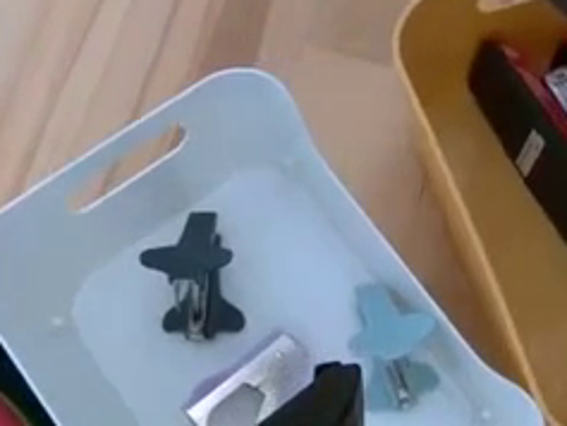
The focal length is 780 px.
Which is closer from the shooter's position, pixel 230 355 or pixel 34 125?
pixel 230 355

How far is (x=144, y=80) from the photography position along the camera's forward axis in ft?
1.345

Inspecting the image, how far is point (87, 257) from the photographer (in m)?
0.345

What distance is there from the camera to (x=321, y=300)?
1.176 feet

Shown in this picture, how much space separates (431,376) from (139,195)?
14.9 cm

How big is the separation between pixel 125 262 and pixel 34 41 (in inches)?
5.25

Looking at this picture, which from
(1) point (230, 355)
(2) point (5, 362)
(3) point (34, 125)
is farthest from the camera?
(3) point (34, 125)

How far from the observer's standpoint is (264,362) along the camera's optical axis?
34.7 cm

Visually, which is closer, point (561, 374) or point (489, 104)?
point (561, 374)

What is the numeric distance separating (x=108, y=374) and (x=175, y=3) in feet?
0.636

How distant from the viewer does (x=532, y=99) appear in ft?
1.110

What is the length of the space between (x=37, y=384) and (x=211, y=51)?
0.198 metres

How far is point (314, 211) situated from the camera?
0.372 m

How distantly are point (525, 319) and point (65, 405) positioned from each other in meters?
0.198

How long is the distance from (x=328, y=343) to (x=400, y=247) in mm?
58

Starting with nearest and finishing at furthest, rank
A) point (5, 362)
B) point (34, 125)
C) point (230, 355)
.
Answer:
1. point (5, 362)
2. point (230, 355)
3. point (34, 125)

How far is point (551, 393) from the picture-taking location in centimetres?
33.1

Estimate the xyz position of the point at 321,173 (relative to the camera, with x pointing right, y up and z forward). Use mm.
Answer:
(18, 17, 339)

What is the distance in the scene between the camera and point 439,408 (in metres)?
0.337

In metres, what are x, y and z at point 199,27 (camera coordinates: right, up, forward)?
(-0.041, 0.094, 0.417)

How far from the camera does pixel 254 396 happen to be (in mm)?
343

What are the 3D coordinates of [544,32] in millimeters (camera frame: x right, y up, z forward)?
(121, 84, 352)

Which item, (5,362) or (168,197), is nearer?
(5,362)
